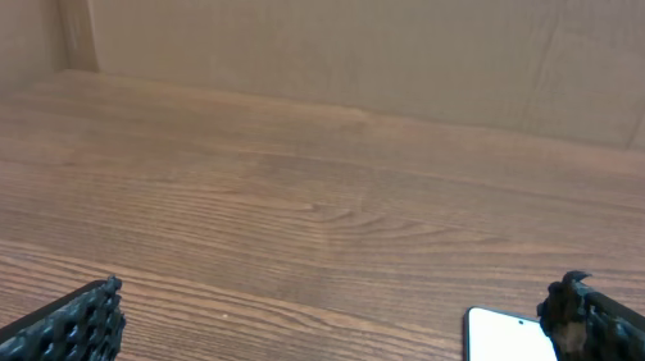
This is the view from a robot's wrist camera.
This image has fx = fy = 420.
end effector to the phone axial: 124 millimetres
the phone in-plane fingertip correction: right: 129 millimetres; down: 170 millimetres
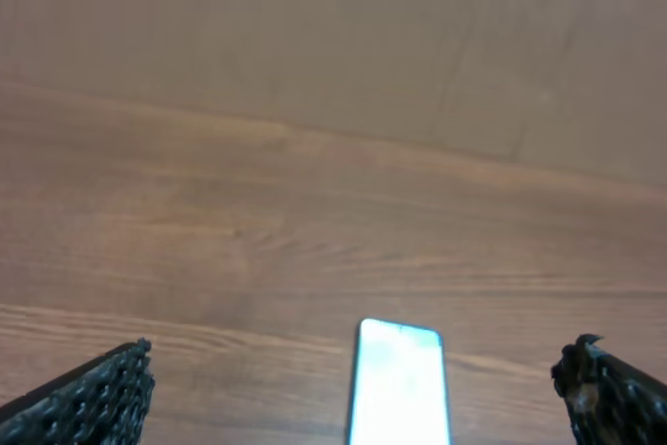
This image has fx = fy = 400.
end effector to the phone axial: 156 millimetres
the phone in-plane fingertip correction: right: 45 millimetres; down: 194 millimetres
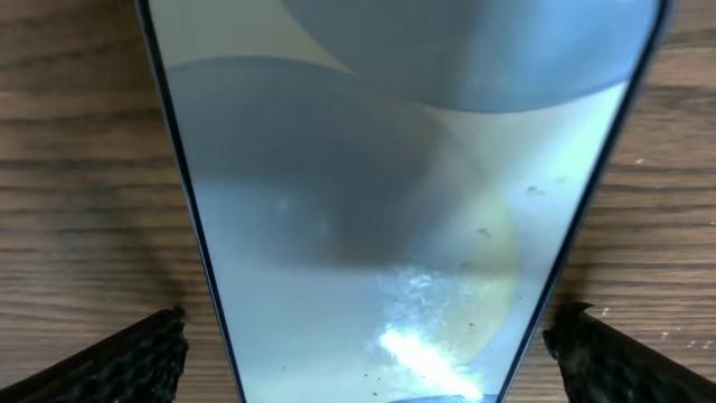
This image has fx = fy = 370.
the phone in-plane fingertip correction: right: 7 millimetres; up: 55 millimetres
